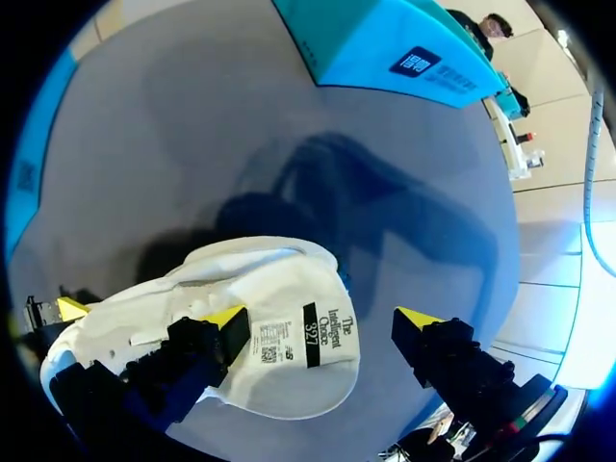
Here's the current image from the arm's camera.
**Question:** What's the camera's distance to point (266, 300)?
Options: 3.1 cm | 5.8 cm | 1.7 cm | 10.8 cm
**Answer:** 10.8 cm

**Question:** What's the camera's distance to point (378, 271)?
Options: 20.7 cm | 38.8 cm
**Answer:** 20.7 cm

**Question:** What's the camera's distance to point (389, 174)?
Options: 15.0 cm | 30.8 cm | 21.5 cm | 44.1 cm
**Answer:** 21.5 cm

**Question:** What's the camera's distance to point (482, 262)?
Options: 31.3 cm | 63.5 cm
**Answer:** 31.3 cm

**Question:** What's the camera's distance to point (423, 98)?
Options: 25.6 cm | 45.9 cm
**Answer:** 25.6 cm

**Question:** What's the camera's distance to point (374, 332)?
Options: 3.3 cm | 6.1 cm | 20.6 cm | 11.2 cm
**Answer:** 20.6 cm

